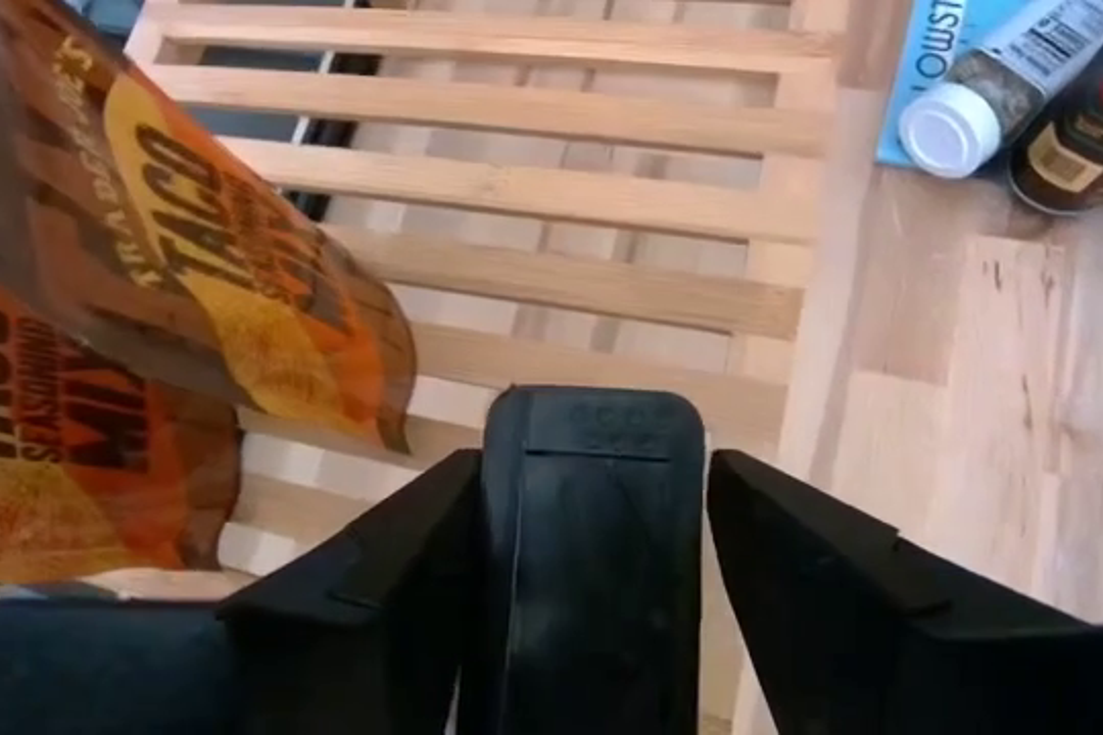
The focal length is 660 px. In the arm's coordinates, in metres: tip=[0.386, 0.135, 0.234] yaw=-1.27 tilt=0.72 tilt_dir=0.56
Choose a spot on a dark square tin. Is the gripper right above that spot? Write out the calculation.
Dark square tin: at (595, 562)
Where the gripper would land: (589, 490)
Gap right in the image ≈ 0.004 m
Gap up in the image ≈ -0.014 m
Image right, in the arm's axes = (cos(yaw), sin(yaw)) = (cos(-1.27), sin(-1.27)) = (0.296, -0.955)
Image up, in the arm's axes = (-sin(yaw), cos(yaw)) = (0.955, 0.296)
Move = gap right * image right + gap up * image up = 0.004 * (0.296, -0.955) + (-0.014) * (0.955, 0.296) = (-0.012, -0.008) m
Target = tip + move = (0.386, 0.135) + (-0.012, -0.008) = (0.374, 0.127) m
Length of the move = sqrt((-0.012)^2 + (-0.008)^2) = 0.014 m
Lined up (within 0.02 m)? 0.014 < 0.02, so yes
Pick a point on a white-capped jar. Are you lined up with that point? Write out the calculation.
White-capped jar: at (963, 111)
Where the gripper would land: (589, 490)
Gap right in the image ≈ 0.153 m
Gap up in the image ≈ 0.194 m
Image right, in the arm's axes = (cos(yaw), sin(yaw)) = (cos(-1.27), sin(-1.27)) = (0.296, -0.955)
Image up, in the arm's axes = (-sin(yaw), cos(yaw)) = (0.955, 0.296)
Move = gap right * image right + gap up * image up = 0.153 * (0.296, -0.955) + 0.194 * (0.955, 0.296) = (0.231, -0.089) m
Target = tip + move = (0.386, 0.135) + (0.231, -0.089) = (0.617, 0.046) m
Length of the move = sqrt(0.231^2 + (-0.089)^2) = 0.248 m
Lined up (within 0.02 m)? 0.248 >= 0.02, so no
